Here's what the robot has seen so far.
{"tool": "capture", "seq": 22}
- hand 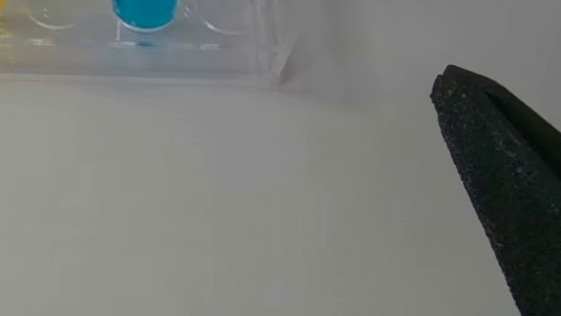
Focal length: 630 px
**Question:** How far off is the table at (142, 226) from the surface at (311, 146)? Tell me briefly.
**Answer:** About 8.8 centimeters.

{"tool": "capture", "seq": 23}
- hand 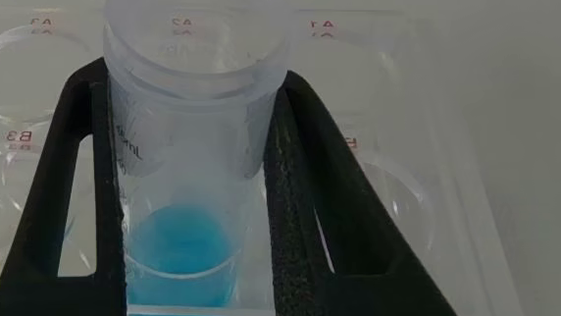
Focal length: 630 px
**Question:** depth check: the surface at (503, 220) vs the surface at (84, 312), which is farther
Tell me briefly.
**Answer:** The surface at (503, 220) is the farther one.

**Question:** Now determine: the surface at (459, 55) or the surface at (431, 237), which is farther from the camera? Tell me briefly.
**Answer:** The surface at (459, 55) sits farther back.

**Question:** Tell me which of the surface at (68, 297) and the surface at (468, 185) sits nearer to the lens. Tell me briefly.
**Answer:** Pretty sure it's the surface at (68, 297).

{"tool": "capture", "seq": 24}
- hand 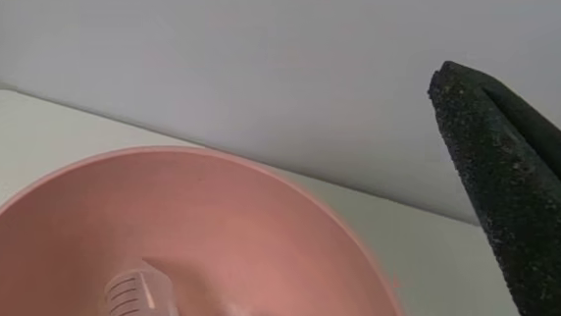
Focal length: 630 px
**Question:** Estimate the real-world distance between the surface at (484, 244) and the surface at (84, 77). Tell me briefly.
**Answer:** It comes to 21.8 centimeters.

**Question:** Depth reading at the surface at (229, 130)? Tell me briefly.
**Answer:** 33.8 centimeters, roughly.

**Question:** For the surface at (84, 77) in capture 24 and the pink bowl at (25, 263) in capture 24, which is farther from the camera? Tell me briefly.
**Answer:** Looks like the surface at (84, 77) in capture 24.

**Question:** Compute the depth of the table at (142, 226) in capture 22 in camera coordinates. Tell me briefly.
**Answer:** It's 26.7 centimeters away.

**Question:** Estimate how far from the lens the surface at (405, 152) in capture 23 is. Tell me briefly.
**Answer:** It's about 24.7 centimeters away.

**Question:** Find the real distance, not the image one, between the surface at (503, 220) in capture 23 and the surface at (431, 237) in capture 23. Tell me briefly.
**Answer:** approx 2.7 centimeters

